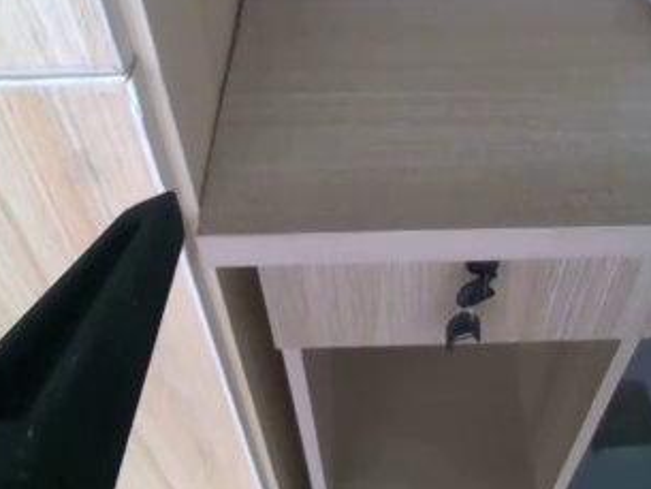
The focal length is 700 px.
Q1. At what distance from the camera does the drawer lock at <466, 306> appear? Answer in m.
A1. 0.461 meters

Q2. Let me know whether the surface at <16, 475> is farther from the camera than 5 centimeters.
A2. yes

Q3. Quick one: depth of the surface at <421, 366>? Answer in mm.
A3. 998 millimeters

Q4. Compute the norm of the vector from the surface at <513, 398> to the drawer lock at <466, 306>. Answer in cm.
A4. 55.2 centimeters

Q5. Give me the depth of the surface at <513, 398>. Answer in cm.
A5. 95.7 centimeters

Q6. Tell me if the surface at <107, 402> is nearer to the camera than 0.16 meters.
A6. yes

